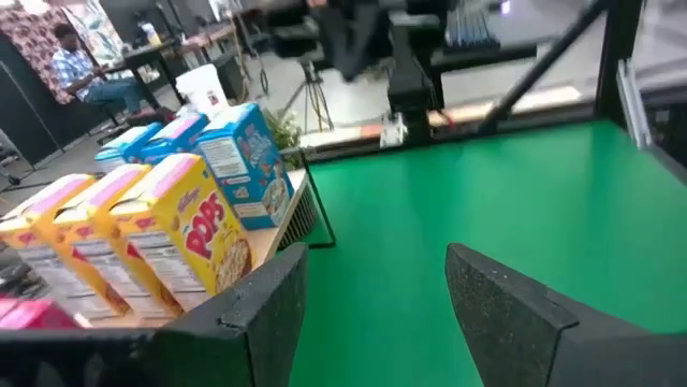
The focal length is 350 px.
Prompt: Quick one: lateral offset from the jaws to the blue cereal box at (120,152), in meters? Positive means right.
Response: -0.252

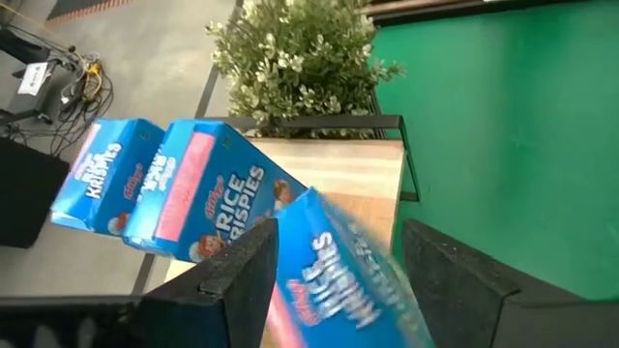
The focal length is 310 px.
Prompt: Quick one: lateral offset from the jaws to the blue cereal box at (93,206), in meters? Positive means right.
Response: -0.134

